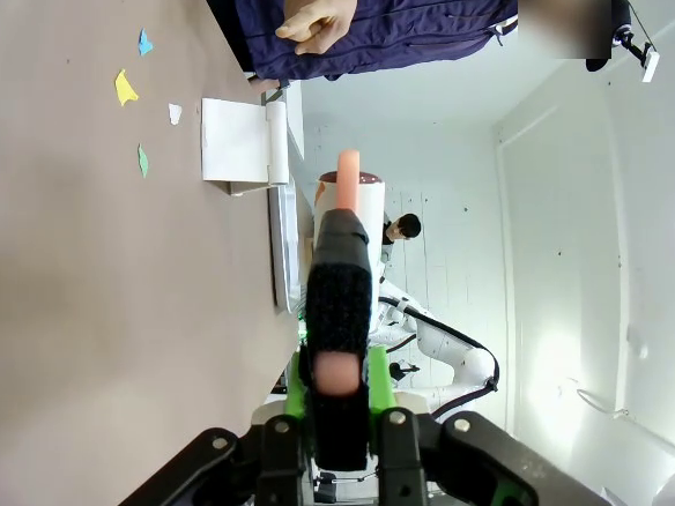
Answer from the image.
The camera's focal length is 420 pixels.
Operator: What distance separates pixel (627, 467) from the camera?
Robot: about 2.11 m
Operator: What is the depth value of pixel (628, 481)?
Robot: about 2.06 m
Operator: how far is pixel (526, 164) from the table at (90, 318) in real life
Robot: about 4.23 m
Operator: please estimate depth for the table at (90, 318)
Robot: about 0.23 m
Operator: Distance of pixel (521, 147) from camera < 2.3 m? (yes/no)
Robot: no
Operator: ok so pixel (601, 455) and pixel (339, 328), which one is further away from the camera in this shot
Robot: pixel (601, 455)
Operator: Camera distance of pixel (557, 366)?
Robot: about 3.25 m
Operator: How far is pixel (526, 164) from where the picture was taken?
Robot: about 3.82 m
